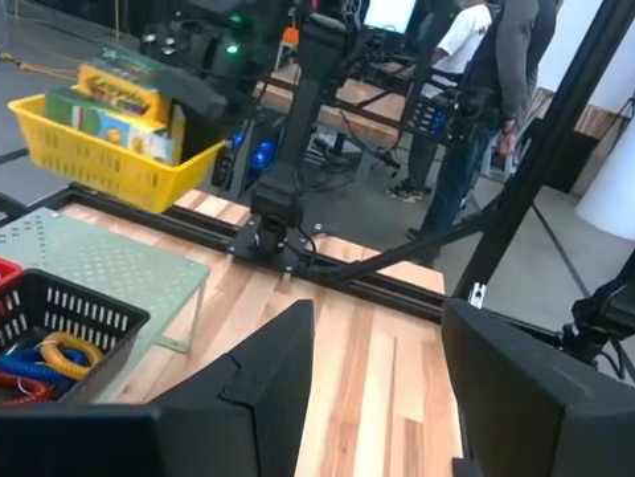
(1) Estimate the distance that separates pixel column 181, row 372 and pixel column 599, row 135. Answer in cm.
Solution: around 528.4cm
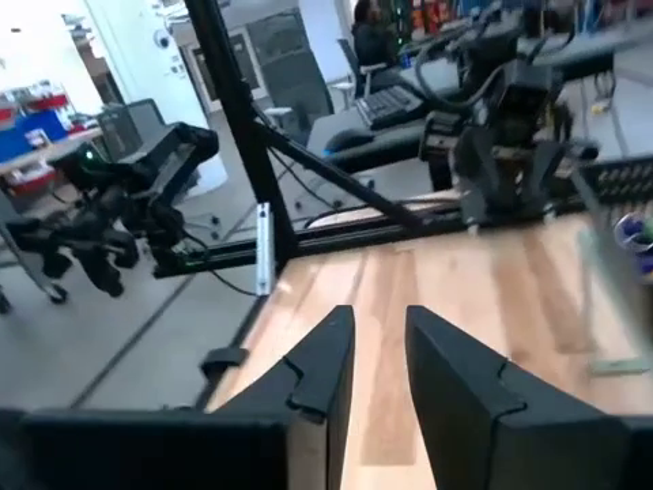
(2) Estimate the distance that separates pixel column 648, row 210 and pixel column 260, row 353. Answer in cm.
Solution: around 42.6cm
